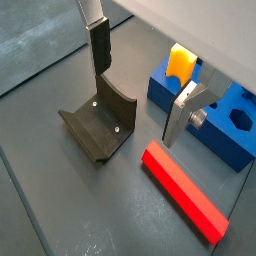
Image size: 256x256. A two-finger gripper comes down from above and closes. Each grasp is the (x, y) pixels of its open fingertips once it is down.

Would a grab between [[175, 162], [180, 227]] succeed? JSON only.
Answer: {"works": true}

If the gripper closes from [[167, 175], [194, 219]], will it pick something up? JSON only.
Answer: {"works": false, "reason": "too_narrow"}

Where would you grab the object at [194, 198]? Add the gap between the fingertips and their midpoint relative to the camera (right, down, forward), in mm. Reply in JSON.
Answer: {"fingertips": [[161, 207], [187, 173]], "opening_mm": 71, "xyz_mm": [90, 83, 278]}

